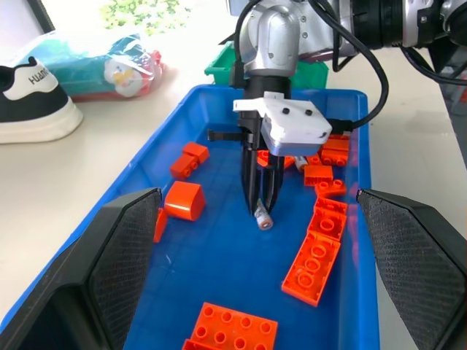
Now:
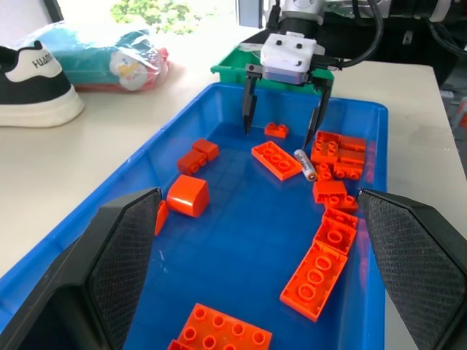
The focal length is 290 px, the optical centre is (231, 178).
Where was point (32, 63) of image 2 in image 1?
[28, 80]
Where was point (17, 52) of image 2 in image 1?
[12, 70]
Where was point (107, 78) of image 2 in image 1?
[103, 86]
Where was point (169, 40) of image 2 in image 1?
[161, 40]
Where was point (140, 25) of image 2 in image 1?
[131, 29]
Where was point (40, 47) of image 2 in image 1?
[35, 63]
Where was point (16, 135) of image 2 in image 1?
[21, 149]
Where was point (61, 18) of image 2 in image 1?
[52, 27]
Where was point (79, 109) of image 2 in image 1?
[79, 120]
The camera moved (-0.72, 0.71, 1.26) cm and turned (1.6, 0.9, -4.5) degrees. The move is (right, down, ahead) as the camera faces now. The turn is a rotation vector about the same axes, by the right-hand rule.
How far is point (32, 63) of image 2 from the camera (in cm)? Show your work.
Match in image 1: (28, 80)
Lens distortion: small
With the camera's turn undone = (28, 80) rotated by (-1.6, -0.9, 4.5) degrees = (31, 72)
Parallax in y = 72 - 63 = 9 px, too small to triangulate
Estimated depth ≈ 40.3 cm
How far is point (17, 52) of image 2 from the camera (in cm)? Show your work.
Match in image 1: (12, 70)
Lens distortion: small
With the camera's turn undone = (12, 70) rotated by (-1.6, -0.9, 4.5) degrees = (16, 61)
Parallax in y = 61 - 52 = 9 px, too small to triangulate
Estimated depth ≈ 40.1 cm
